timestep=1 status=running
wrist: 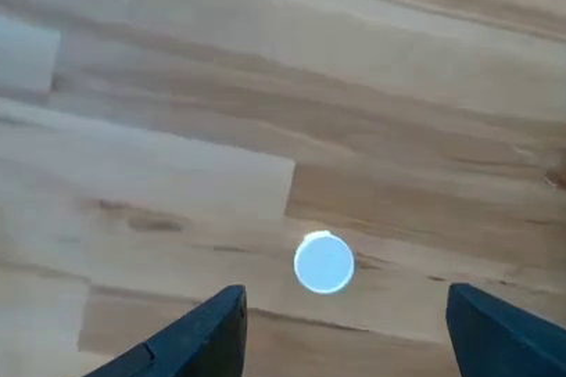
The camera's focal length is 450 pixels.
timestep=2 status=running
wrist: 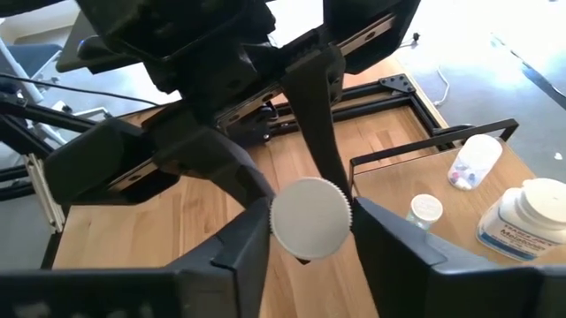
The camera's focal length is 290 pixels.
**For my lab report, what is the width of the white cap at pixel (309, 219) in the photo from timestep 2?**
0.028 m

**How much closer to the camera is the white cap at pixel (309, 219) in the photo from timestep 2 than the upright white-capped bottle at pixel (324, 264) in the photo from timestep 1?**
0.103 m

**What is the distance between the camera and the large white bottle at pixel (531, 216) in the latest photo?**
0.221 m

